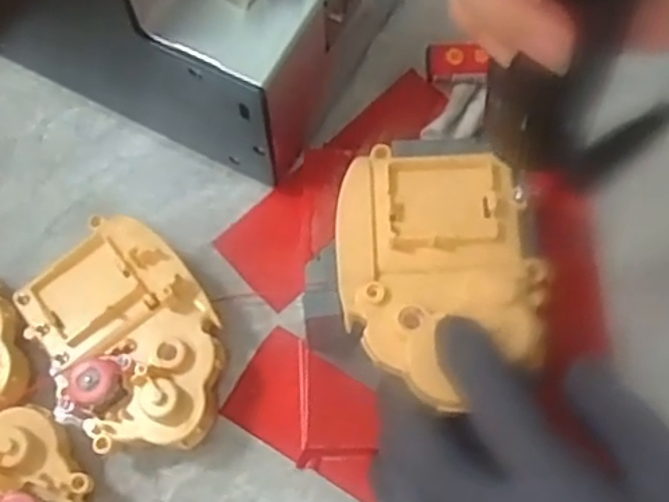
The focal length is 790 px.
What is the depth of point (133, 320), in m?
0.316
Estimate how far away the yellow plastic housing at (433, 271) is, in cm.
29.3
